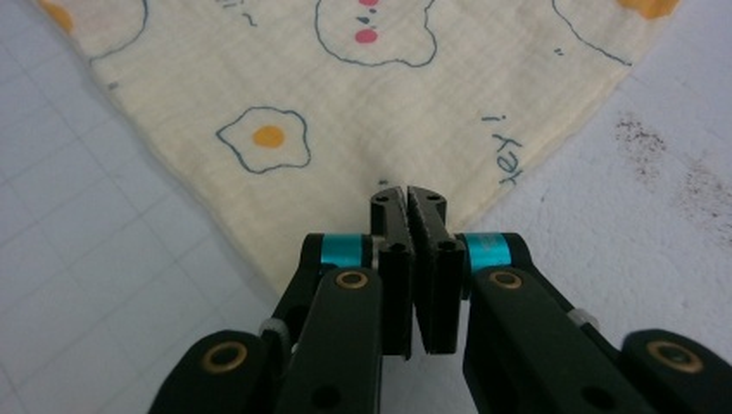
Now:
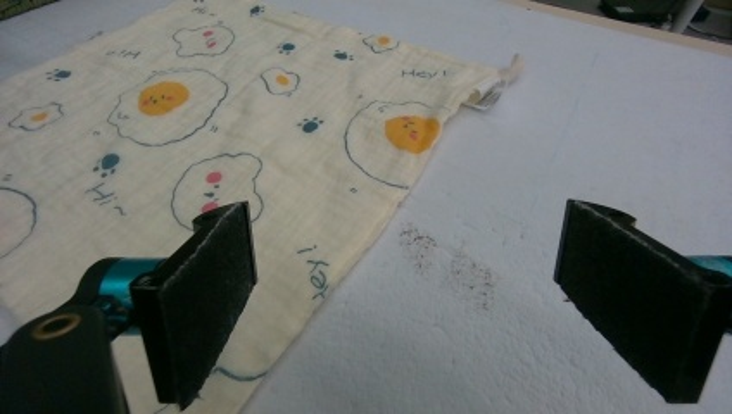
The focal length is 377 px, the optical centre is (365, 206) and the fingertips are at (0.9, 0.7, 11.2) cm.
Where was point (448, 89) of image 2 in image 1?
out of view
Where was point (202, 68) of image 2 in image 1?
out of view
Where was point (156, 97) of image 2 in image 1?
out of view
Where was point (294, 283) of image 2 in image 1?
[475, 160]
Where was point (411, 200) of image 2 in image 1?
[633, 83]
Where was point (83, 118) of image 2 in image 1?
out of view
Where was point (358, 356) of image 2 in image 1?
[559, 268]
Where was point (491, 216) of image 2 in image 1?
out of view
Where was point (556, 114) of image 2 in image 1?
out of view
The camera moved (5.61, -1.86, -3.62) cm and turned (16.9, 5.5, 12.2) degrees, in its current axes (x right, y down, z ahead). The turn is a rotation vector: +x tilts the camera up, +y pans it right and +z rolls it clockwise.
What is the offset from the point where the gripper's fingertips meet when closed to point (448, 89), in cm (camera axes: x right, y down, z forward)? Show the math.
Match in image 1: out of view, so can't triangulate
Estimated depth ≈ 26.2 cm
Right of the camera = (x - centre x) * depth / focal length = (448 - 365) * 26.2 / 377 = 5.8 cm
Down from the camera = (y - centre y) * depth / focal length = (89 - 206) * 26.2 / 377 = -8.1 cm
Offset = (right, down, depth) - fingertips = (5.8, -8.1, 26.2) - (0.9, 0.7, 11.2) = (4.9, -8.8, 15.0) cm
Would closing now pinch that exact spot? no
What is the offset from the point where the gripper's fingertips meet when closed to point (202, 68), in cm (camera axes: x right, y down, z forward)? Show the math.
Match in image 1: out of view, so can't triangulate
Estimated depth ≈ 28.0 cm
Right of the camera ≈ -12.2 cm
Down from the camera ≈ -10.4 cm
Offset = (right, down, depth) - fingertips = (-12.2, -10.4, 28.0) - (0.9, 0.7, 11.2) = (-13.1, -11.1, 16.8) cm
Would closing now pinch that exact spot? no
